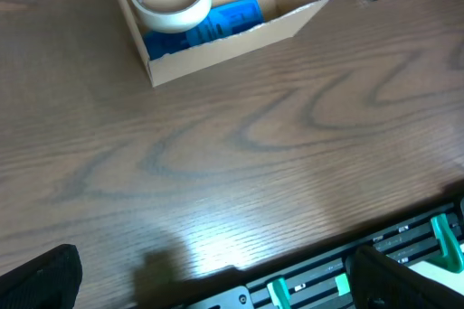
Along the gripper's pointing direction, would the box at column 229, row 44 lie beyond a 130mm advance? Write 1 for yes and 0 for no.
1
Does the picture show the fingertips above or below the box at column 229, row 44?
Below.
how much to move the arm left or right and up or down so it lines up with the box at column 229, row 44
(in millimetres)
Right: 17mm, up: 44mm.
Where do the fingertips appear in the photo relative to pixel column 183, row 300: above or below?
Above.
